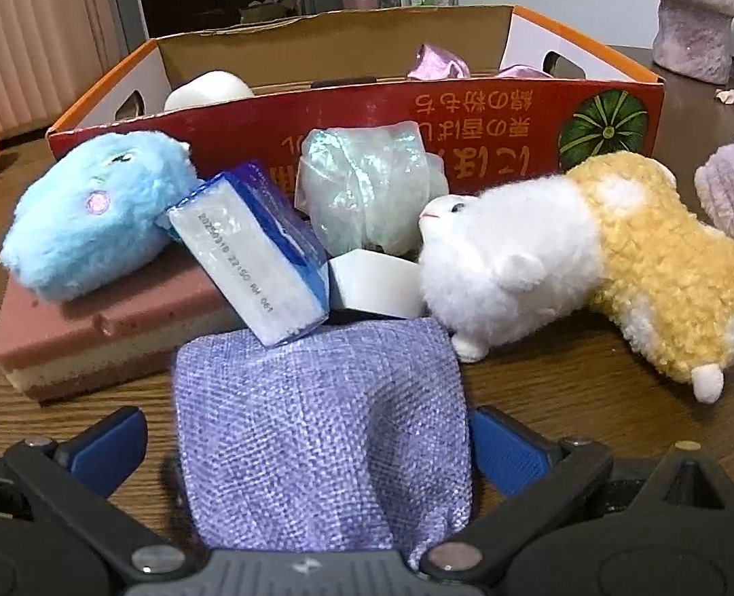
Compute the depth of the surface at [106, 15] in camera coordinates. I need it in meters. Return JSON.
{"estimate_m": 0.432}
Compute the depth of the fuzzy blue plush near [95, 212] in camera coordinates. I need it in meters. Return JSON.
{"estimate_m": 0.155}
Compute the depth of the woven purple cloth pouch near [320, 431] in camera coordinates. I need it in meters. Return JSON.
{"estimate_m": 0.119}
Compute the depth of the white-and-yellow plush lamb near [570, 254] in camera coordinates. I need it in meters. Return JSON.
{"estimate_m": 0.163}
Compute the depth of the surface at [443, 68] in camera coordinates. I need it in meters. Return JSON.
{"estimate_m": 0.281}
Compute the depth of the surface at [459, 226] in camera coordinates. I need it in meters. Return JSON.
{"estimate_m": 0.171}
